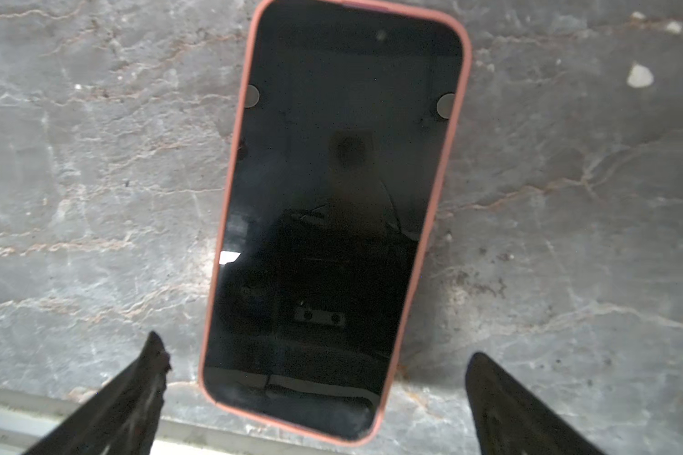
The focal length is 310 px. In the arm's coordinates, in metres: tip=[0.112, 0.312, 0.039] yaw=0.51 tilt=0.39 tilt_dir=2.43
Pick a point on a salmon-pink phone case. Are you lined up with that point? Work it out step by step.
Salmon-pink phone case: pixel (355, 2)
Going straight down, the gripper lands at: (322, 323)
Offset right in the image ≈ 0.011 m
Offset up in the image ≈ 0.108 m
Image right, in the arm's axes = (cos(yaw), sin(yaw)) = (cos(0.51), sin(0.51)) = (0.873, 0.488)
Image up, in the arm's axes = (-sin(yaw), cos(yaw)) = (-0.488, 0.873)
Move = offset right × image right + offset up × image up = 0.011 × (0.873, 0.488) + 0.108 × (-0.488, 0.873) = (-0.043, 0.100) m
Goal = tip + move = (0.112, 0.312) + (-0.043, 0.100) = (0.069, 0.412) m
Distance to move = √((-0.043)² + 0.100²) = 0.109 m
Lined up (within 0.02 m)? 0.109 ≥ 0.02, so no
